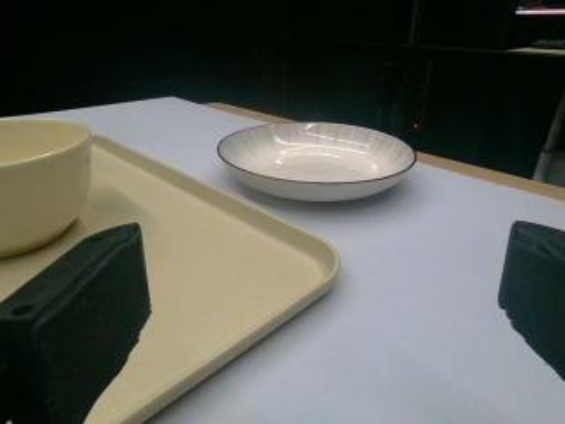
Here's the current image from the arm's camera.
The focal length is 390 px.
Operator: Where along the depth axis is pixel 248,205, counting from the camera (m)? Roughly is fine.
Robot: It's 0.27 m away.
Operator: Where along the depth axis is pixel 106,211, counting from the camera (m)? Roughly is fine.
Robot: It's 0.29 m away.
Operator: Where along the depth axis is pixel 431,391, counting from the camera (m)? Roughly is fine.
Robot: It's 0.16 m away.
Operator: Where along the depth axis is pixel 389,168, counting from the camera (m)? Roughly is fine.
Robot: It's 0.35 m away.
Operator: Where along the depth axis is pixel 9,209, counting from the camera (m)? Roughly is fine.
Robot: It's 0.21 m away.
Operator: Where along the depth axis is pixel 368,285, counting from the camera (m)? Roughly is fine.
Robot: It's 0.22 m away.
